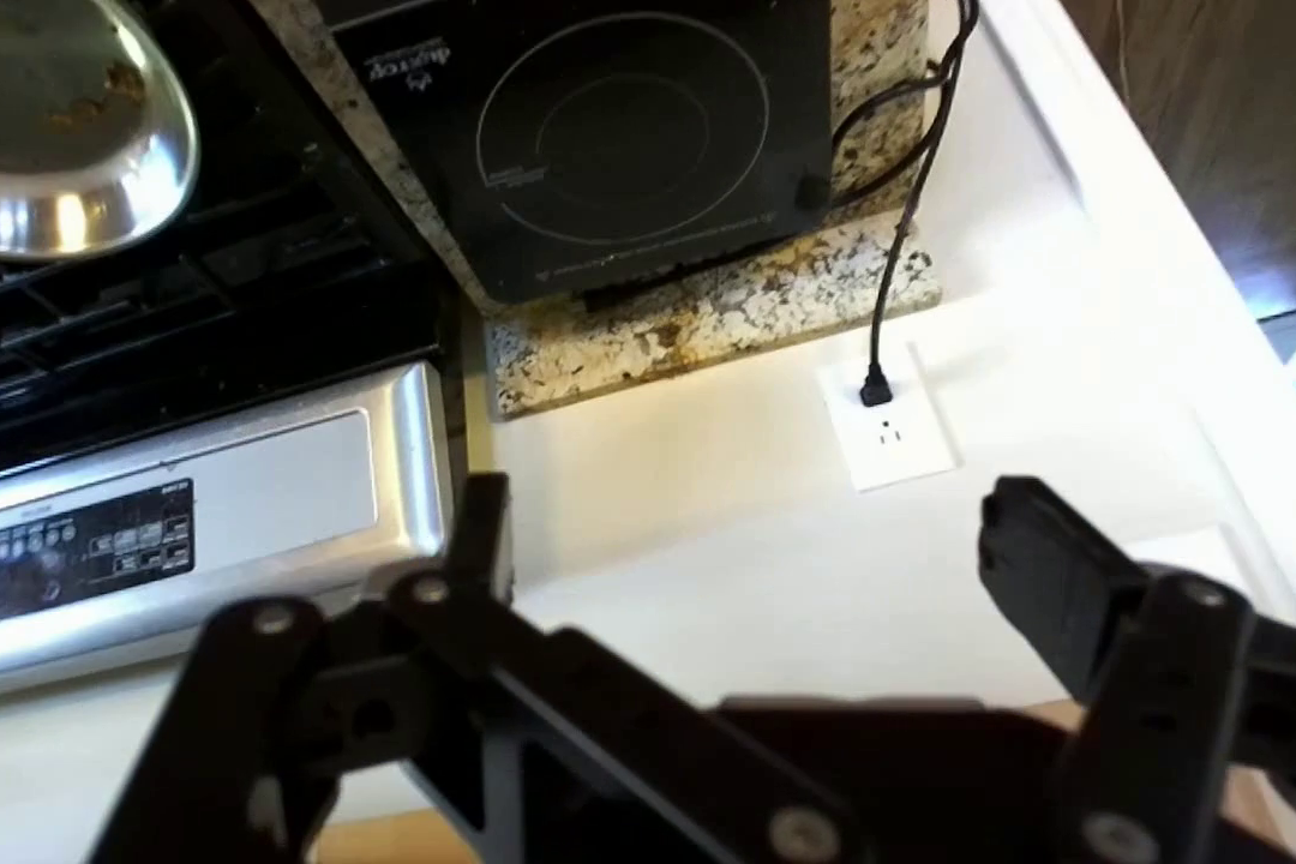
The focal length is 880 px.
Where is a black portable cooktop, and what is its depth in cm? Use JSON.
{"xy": [611, 130], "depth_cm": 57.3}
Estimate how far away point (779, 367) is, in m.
0.797
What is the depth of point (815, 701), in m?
0.669
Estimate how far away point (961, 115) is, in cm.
87.8
